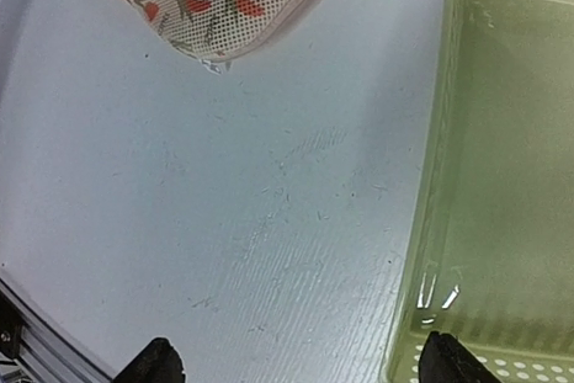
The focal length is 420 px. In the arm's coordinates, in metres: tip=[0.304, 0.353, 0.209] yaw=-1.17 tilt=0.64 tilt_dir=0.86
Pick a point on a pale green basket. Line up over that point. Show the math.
Pale green basket: pixel (557, 250)
Where the gripper would land: (395, 246)
Offset right in the image ≈ 0.121 m
Offset up in the image ≈ -0.008 m
Image right, in the arm's axes = (cos(yaw), sin(yaw)) = (cos(-1.17), sin(-1.17)) = (0.390, -0.921)
Image up, in the arm's axes = (-sin(yaw), cos(yaw)) = (0.921, 0.390)
Move = offset right × image right + offset up × image up = 0.121 × (0.390, -0.921) + (-0.008) × (0.921, 0.390) = (0.040, -0.115) m
Target = tip + move = (0.304, 0.353) + (0.040, -0.115) = (0.344, 0.238) m
Length of the move = √(0.040² + (-0.115)²) = 0.122 m
Lined up before moving (within 0.02 m)? 0.122 ≥ 0.02, so no
